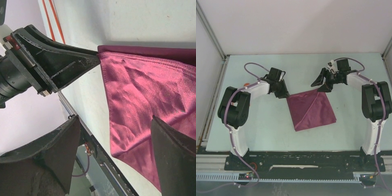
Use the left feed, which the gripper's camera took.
Question: camera to the cloth at (187, 102) distance pls
Answer: 0.156 meters

Question: Which lies at a shorter distance from the camera: pixel (189, 181) or pixel (121, 81)?
Answer: Pixel (189, 181)

Question: How far does pixel (74, 150) lie from the point of view of this shot?
Answer: 0.130 meters

